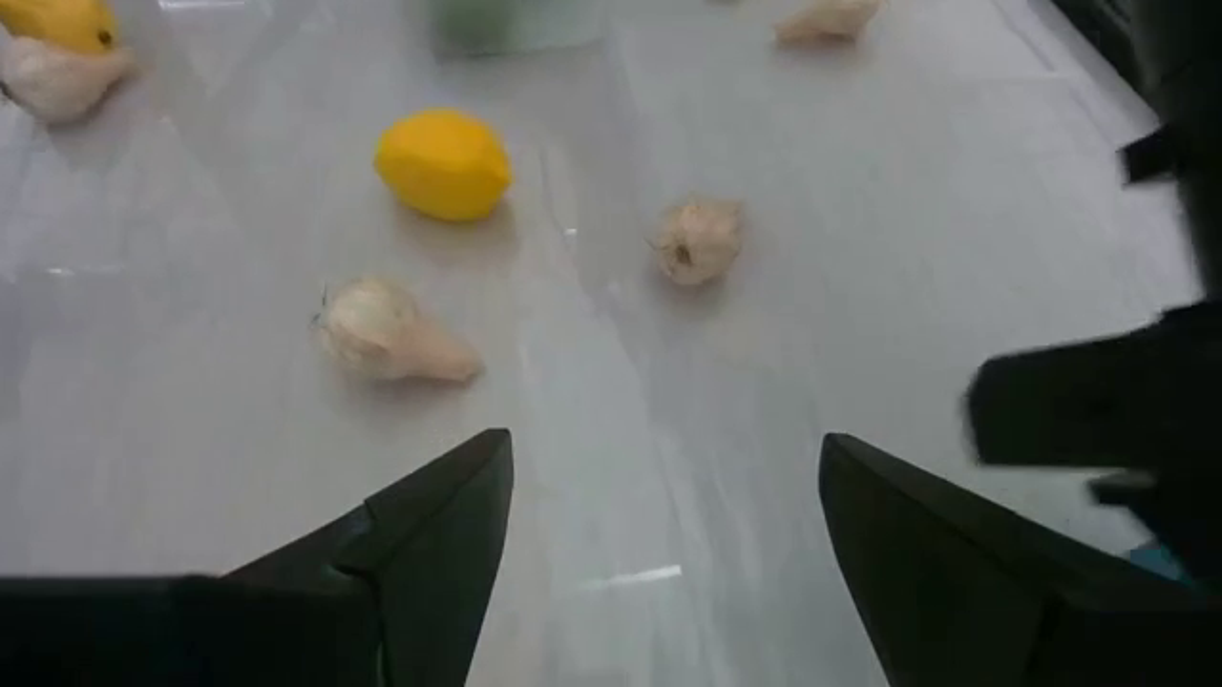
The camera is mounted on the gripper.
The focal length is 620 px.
To grasp the garlic bulb at (388, 344), the gripper must open about 3 centimetres.
Edge to edge, the lemon at (440, 161) spans 6 centimetres.
The object referred to as the garlic bulb at (388, 344) is roughly 5 centimetres long.
Going straight from the lemon at (440, 161) to the garlic bulb at (388, 344) covers 9 centimetres.
